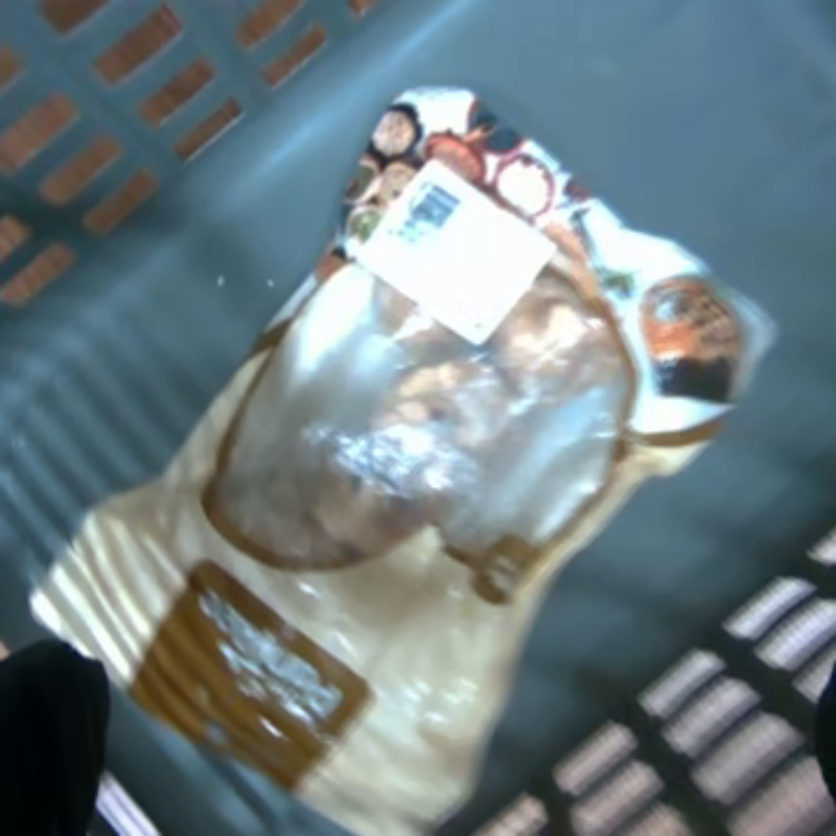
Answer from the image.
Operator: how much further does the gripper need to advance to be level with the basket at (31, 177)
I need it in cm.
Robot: 14.6 cm
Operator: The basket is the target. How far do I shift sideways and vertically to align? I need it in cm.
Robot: Left: 11.9 cm, up: 4.1 cm
